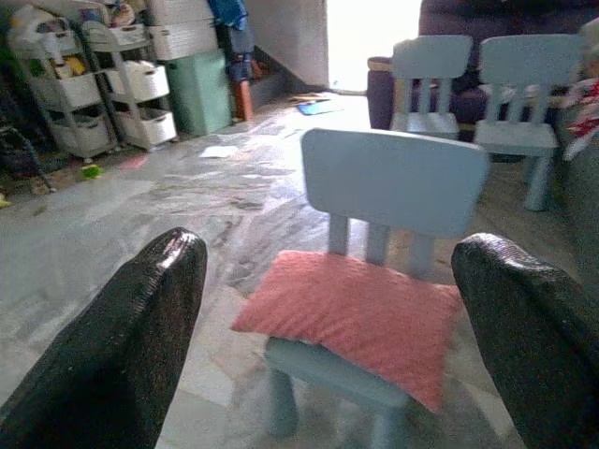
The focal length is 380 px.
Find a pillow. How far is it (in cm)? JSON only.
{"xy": [360, 314], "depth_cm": 68.5}
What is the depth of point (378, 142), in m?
0.699
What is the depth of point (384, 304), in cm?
69.6
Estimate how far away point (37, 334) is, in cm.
119.4
